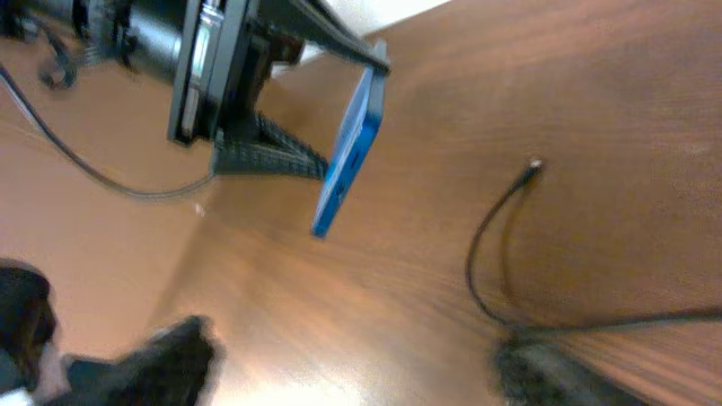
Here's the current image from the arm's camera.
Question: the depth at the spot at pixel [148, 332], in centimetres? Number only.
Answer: 87.4

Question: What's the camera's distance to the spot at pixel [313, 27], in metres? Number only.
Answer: 0.180

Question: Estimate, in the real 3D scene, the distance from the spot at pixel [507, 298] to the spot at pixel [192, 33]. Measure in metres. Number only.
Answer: 0.276

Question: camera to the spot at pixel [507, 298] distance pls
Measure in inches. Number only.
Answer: 11.3

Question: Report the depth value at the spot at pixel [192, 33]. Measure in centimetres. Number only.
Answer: 17.7

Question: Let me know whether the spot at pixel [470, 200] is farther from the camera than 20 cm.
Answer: Yes

